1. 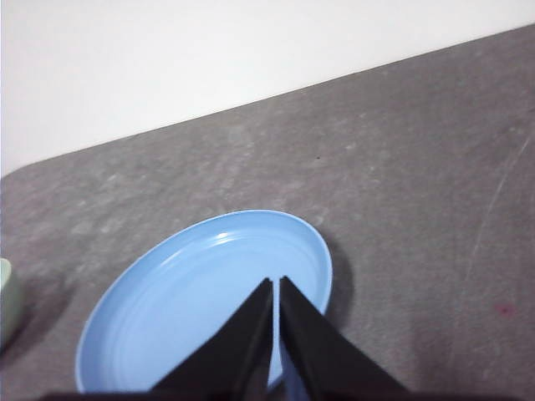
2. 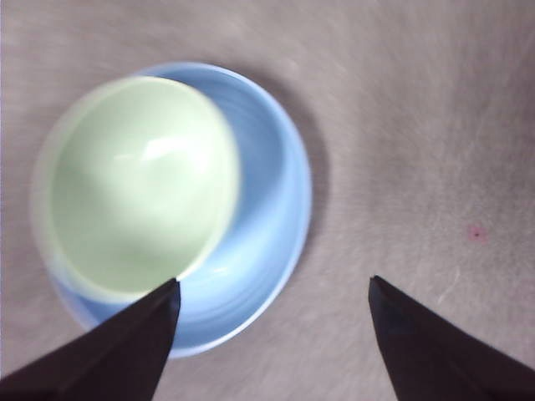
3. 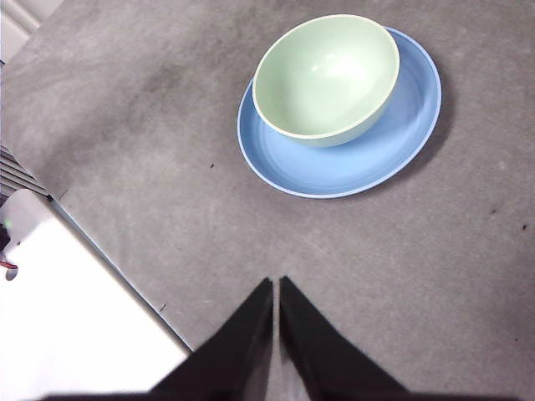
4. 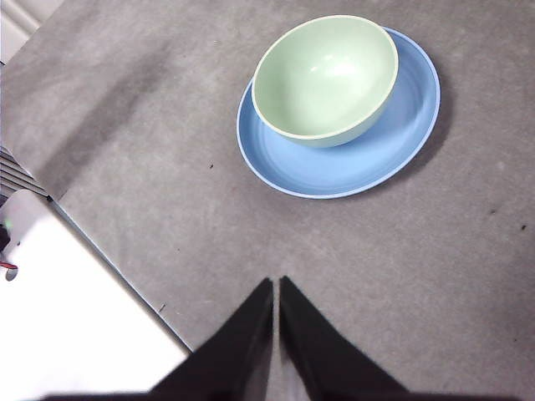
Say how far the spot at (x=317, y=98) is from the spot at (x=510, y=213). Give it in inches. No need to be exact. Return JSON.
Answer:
{"value_in": 8}
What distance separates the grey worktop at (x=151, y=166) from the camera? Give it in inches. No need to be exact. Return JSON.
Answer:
{"value_in": 18}
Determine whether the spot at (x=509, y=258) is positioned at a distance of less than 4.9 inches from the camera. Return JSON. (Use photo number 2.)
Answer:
{"value": false}
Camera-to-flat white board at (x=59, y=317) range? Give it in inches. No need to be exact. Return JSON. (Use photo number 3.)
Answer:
{"value_in": 16}
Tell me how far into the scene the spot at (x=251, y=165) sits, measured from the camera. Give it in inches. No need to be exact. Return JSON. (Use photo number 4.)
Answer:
{"value_in": 15}
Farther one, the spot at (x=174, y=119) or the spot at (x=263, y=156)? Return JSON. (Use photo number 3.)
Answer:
{"value": "spot at (x=174, y=119)"}
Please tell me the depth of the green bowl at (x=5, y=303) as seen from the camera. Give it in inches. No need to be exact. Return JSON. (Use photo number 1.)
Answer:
{"value_in": 13}
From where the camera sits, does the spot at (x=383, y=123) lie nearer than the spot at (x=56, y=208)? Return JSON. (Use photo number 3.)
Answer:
{"value": true}
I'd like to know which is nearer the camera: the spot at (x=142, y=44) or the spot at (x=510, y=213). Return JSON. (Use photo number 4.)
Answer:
{"value": "spot at (x=510, y=213)"}
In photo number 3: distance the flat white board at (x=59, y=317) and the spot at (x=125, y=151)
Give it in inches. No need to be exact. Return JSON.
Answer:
{"value_in": 8}
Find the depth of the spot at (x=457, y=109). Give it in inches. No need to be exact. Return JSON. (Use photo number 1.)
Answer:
{"value_in": 18}
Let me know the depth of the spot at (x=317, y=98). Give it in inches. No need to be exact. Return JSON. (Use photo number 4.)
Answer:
{"value_in": 16}
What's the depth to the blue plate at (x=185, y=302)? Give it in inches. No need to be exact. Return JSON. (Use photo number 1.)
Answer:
{"value_in": 13}
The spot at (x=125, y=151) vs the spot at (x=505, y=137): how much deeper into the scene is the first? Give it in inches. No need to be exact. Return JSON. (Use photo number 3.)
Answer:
{"value_in": 6}
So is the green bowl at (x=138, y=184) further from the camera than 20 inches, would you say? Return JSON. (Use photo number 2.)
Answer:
{"value": false}
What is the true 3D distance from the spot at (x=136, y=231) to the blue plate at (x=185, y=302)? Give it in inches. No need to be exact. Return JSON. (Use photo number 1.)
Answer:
{"value_in": 7}
